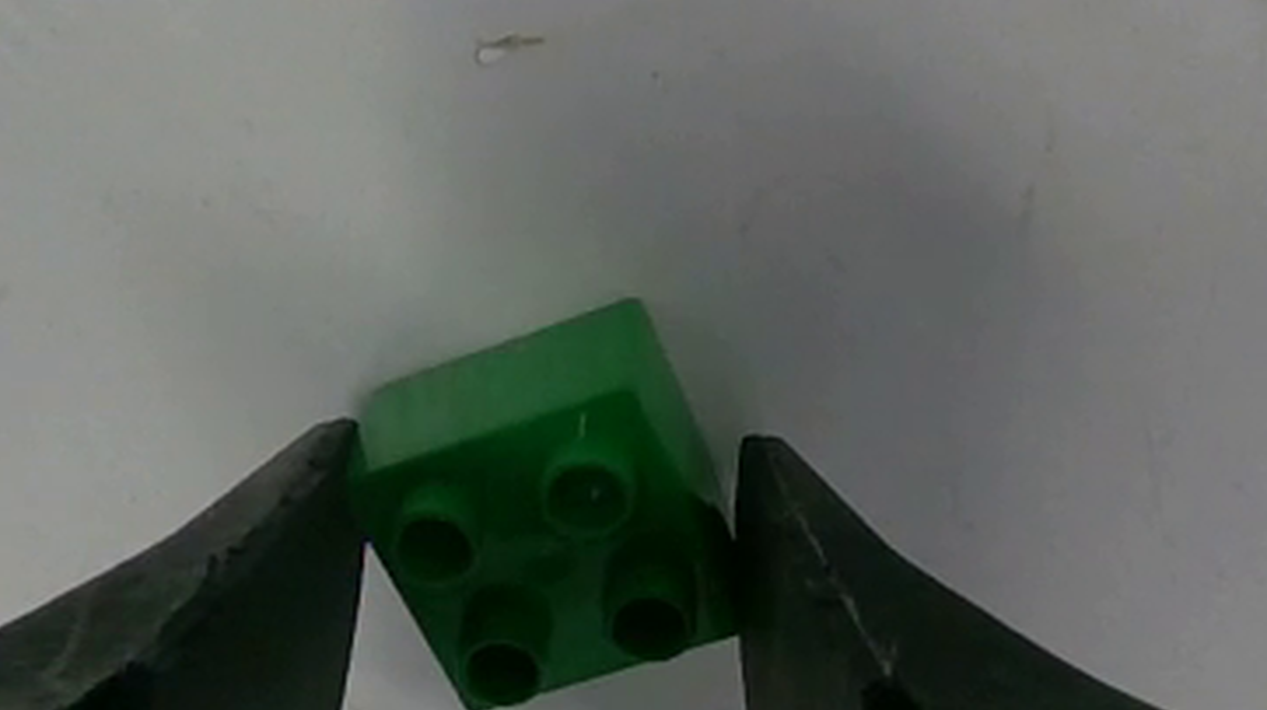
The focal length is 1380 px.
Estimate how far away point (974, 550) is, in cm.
16.0
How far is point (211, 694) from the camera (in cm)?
9.2
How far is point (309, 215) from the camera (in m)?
0.14
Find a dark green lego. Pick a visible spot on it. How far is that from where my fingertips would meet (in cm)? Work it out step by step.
Where the fingertips would meet: at (549, 461), depth ≈ 14.9 cm
Dark green lego: at (537, 487), depth ≈ 13.5 cm
Ahead = object depth − fingertip depth = 13.5 − 14.9 = -1.4 cm
Right of the fingertips ≈ -0.1 cm
Down from the fingertips ≈ 0.1 cm
Straight-line distance = √(ahead² + right² + down²) = √((-1.4)² + (-0.1)² + 0.1²) = 1.4 cm
